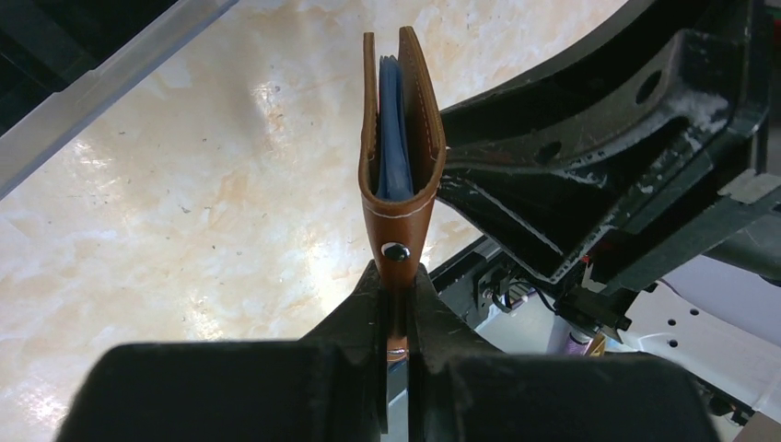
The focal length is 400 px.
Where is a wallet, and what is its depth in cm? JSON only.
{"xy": [402, 133], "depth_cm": 10.2}
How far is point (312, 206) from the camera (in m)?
0.27
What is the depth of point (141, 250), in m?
0.21
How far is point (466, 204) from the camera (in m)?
0.17
